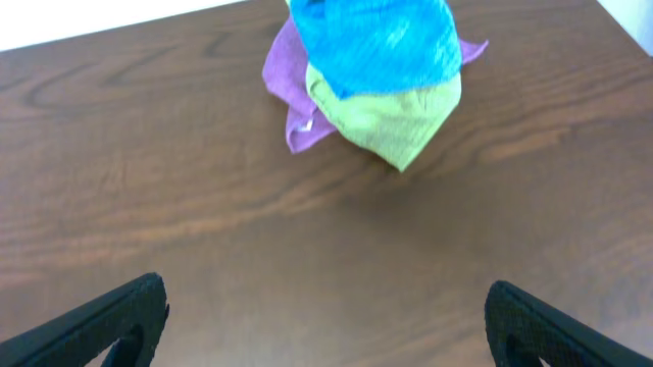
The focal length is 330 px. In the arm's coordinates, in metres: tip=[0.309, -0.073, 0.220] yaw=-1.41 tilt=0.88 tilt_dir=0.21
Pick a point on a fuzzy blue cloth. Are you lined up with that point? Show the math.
Fuzzy blue cloth: pixel (382, 45)
Spot straight below the gripper: (339, 330)
Gap right in the picture ~ 0.046 m
Gap up in the picture ~ 0.246 m
Picture right, in the arm's axes = (cos(yaw), sin(yaw)) = (cos(-1.41), sin(-1.41)) = (0.160, -0.987)
Picture up, in the arm's axes = (-sin(yaw), cos(yaw)) = (0.987, 0.160)
Move = gap right * picture right + gap up * picture up = 0.046 * (0.160, -0.987) + 0.246 * (0.987, 0.160) = (0.250, -0.006) m
New position = tip + move = (0.309, -0.073) + (0.250, -0.006) = (0.559, -0.079) m
Distance to move = sqrt(0.250**2 + (-0.006)**2) = 0.250 m
Lined up (within 0.02 m)? 0.250 >= 0.02, so no
